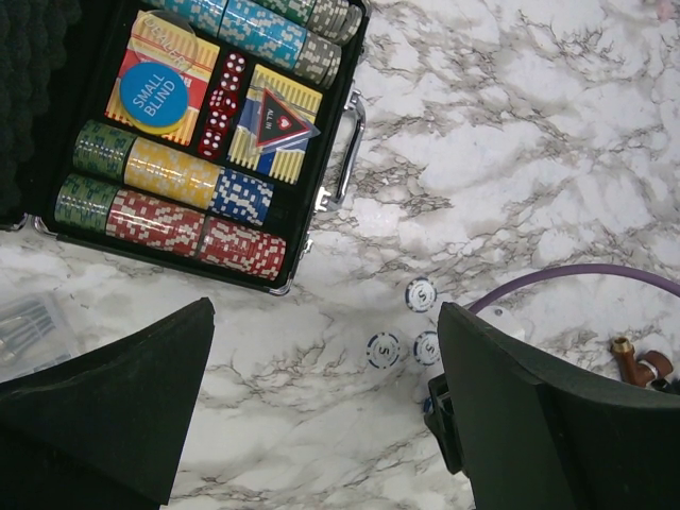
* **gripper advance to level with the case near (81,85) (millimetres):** 218
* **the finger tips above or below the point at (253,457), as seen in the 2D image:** above
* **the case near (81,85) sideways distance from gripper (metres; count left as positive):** +0.19
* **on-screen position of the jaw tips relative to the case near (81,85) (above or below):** below
